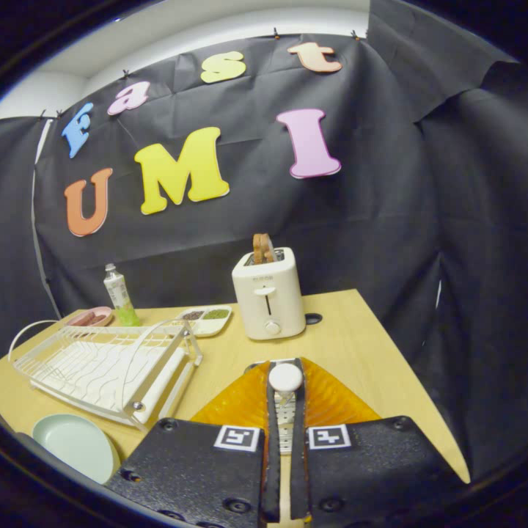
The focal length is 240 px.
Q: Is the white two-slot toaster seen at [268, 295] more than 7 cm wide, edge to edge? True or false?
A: True
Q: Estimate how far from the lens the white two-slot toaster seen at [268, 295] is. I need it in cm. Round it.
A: 42 cm
